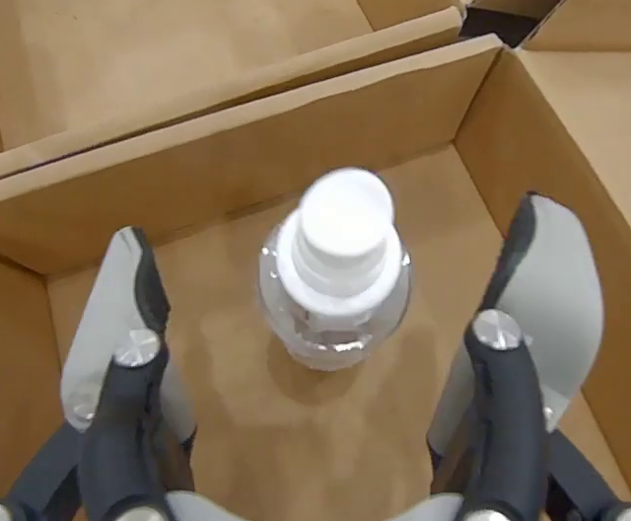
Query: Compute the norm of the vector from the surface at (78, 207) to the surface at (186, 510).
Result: about 6 inches
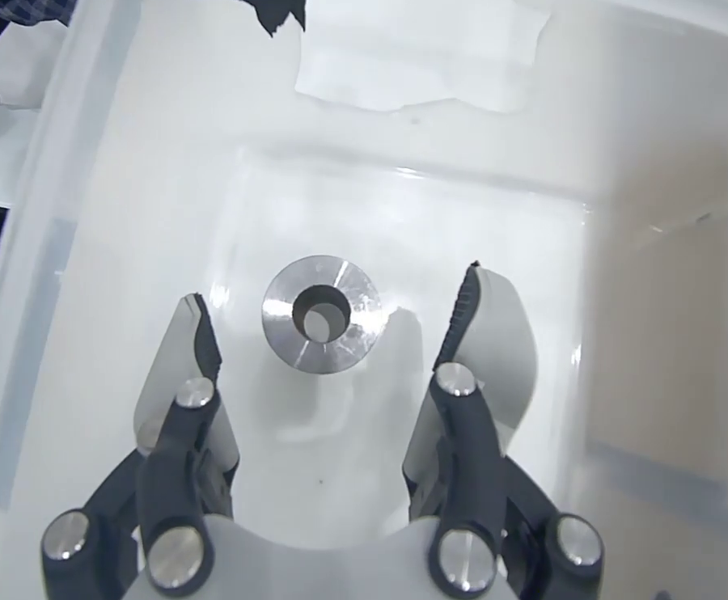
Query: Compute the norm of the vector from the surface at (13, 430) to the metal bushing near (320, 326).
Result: about 3 inches
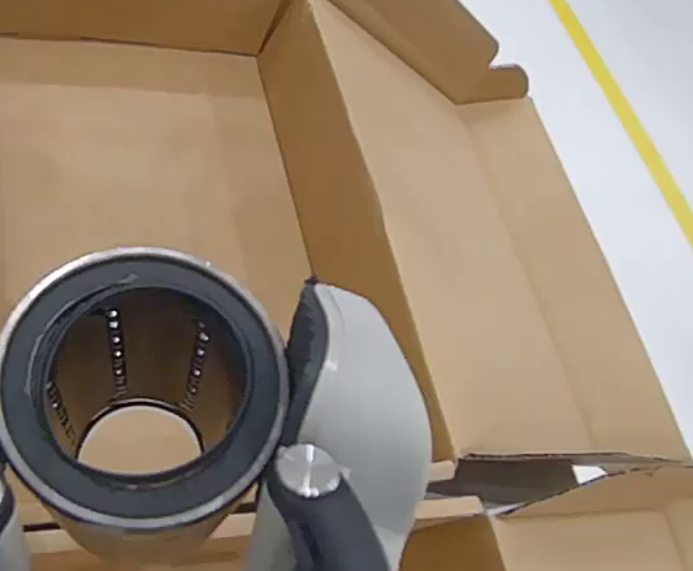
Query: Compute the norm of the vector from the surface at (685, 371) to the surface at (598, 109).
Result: about 31 inches
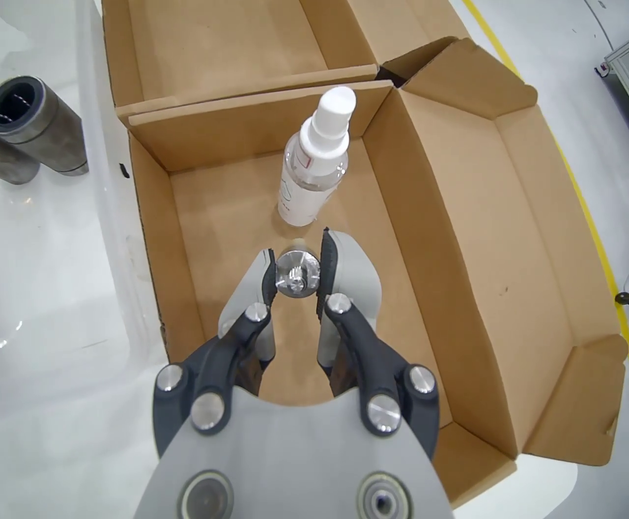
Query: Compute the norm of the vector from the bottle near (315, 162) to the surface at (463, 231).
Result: about 6 inches
